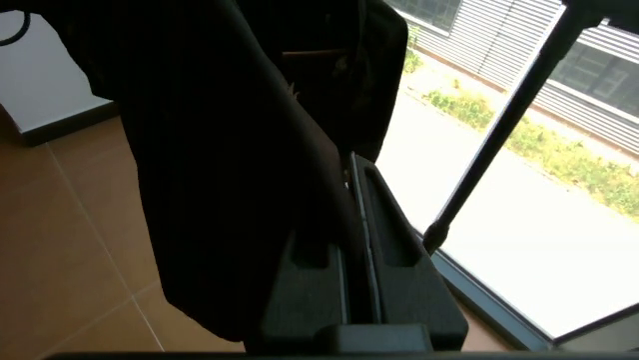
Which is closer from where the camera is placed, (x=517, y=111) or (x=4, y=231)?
(x=517, y=111)

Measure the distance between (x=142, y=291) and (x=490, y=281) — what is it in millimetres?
1434

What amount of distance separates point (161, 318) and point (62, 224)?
653 mm

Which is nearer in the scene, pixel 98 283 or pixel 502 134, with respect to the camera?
pixel 502 134

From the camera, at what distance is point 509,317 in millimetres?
1278

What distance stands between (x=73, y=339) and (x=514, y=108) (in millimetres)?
1442

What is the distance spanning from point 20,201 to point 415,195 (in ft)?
5.981

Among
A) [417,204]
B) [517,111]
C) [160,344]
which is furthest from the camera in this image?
[417,204]

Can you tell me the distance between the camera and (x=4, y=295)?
116.2 centimetres

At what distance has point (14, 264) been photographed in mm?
1239

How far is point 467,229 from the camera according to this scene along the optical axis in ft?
4.519

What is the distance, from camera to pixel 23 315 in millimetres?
1124

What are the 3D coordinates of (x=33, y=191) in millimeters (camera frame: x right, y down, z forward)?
(-1332, 56, 1468)

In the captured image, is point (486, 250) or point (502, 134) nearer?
point (502, 134)

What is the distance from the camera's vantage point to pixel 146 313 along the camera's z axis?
3.858 feet

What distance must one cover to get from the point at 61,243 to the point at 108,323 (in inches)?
17.32

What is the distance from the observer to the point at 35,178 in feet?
4.975

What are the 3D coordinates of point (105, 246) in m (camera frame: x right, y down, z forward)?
(-0.898, 0.280, 1.329)

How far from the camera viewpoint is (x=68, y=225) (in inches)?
54.04

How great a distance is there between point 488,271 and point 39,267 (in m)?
1.845

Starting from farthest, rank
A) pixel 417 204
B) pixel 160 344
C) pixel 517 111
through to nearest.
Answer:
pixel 417 204 > pixel 160 344 > pixel 517 111

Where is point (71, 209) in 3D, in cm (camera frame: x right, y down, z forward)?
(-111.9, 13.5, 142.6)

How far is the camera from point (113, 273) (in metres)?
1.257
